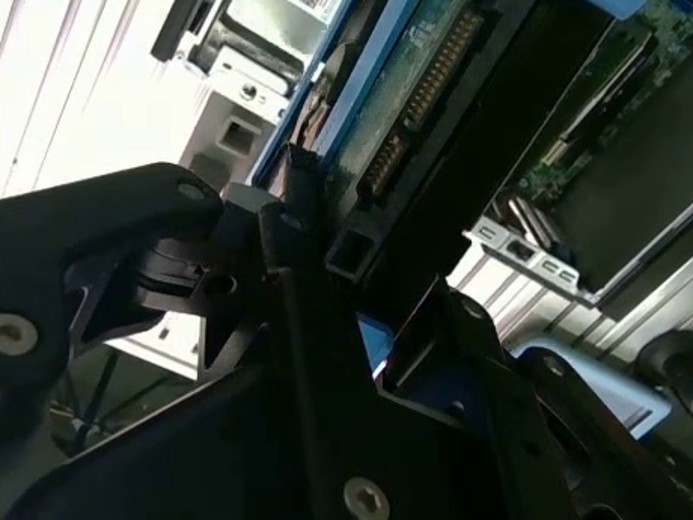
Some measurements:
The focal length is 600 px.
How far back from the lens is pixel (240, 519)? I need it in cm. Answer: The depth is 6.4 centimetres.
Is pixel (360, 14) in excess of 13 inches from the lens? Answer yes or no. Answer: no
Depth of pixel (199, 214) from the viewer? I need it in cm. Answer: Roughly 10.5 centimetres from the viewpoint.
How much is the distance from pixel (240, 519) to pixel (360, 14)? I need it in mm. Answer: About 170 millimetres apart.
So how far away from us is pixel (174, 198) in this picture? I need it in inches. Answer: Roughly 4.1 inches.
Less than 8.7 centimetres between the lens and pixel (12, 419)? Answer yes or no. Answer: yes
